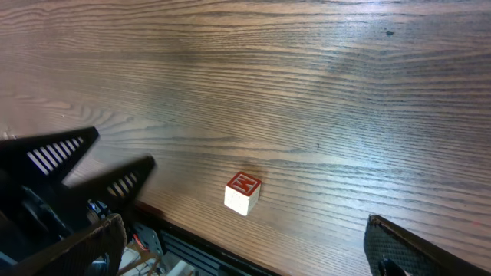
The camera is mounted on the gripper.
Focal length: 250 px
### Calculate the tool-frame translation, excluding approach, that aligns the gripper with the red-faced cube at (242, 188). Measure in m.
0.001 metres left, 0.091 metres down.

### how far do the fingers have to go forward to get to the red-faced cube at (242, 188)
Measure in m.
0.150 metres.

